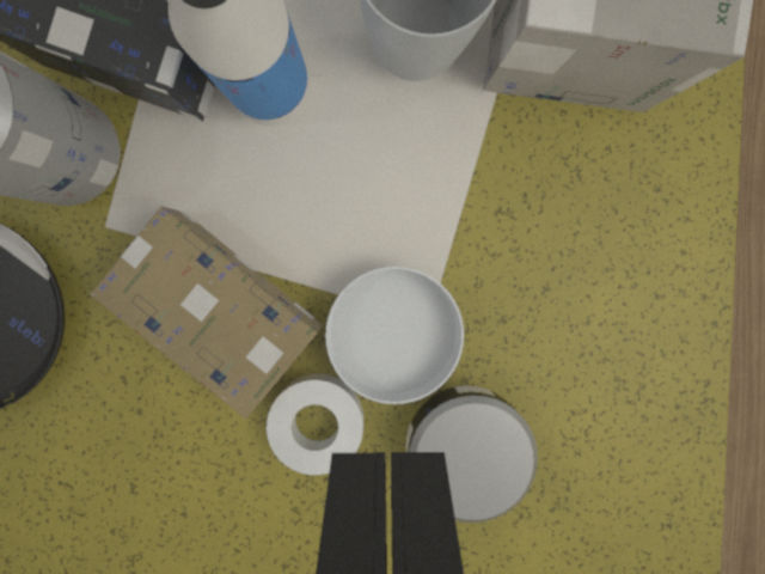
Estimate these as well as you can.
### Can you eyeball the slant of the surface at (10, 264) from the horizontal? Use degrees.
0

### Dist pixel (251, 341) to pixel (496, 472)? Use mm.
179

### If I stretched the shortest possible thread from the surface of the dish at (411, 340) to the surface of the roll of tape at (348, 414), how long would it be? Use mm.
6

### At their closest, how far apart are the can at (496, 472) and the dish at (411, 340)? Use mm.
9

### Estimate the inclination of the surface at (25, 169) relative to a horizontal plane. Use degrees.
90

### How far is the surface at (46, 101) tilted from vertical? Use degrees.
0

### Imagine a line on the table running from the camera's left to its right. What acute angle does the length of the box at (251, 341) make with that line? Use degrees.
40

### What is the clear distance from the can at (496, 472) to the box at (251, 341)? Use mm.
89

